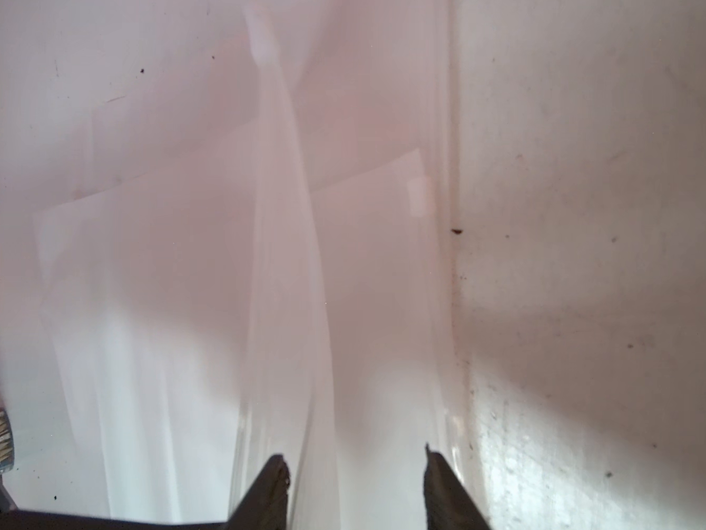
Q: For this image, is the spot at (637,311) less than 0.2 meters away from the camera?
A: yes
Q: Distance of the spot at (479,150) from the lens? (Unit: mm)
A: Looks like 114 millimeters.
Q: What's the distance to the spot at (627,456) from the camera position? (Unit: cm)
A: Roughly 9.8 centimeters.
